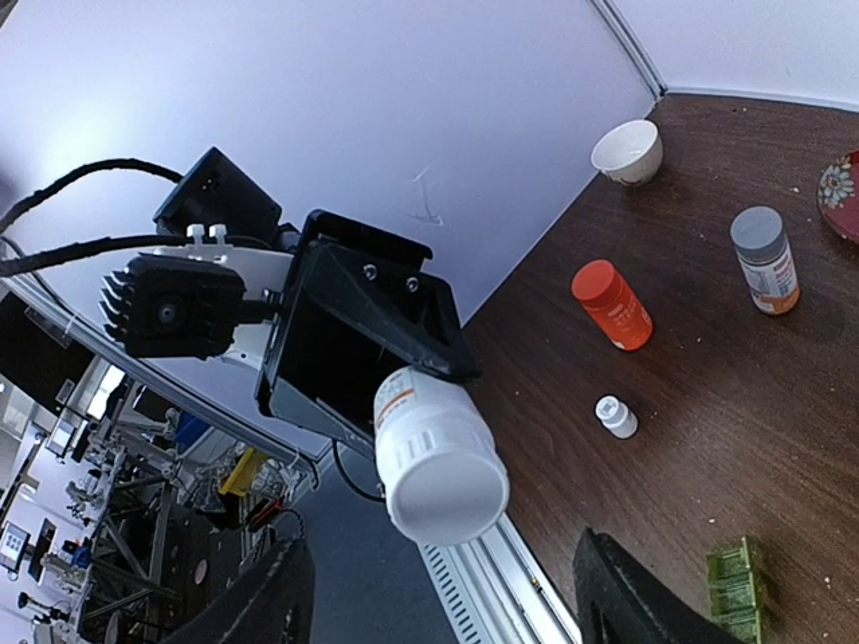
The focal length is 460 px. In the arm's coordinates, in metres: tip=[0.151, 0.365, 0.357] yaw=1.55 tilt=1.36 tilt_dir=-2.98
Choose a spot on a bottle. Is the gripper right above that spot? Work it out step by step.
Bottle: at (600, 287)
Going straight down, the gripper lands at: (726, 630)
Gap right in the picture ≈ 0.017 m, ignoring height (the point only appears left of the landing spot because of the viewpoint)
Gap up in the picture ≈ 0.321 m
Picture right, in the arm's axes = (cos(yaw), sin(yaw)) = (cos(1.55), sin(1.55)) = (0.021, 1.000)
Picture up, in the arm's axes = (-sin(yaw), cos(yaw)) = (-1.000, 0.021)
Move = gap right · picture right + gap up · picture up = 0.017 · (0.021, 1.000) + 0.321 · (-1.000, 0.021) = (-0.321, 0.024) m
New position = tip + move = (0.151, 0.365) + (-0.321, 0.024) = (-0.170, 0.389) m
Length of the move = √((-0.321)² + 0.024²) = 0.322 m
Lined up (within 0.02 m)? 0.322 ≥ 0.02, so no
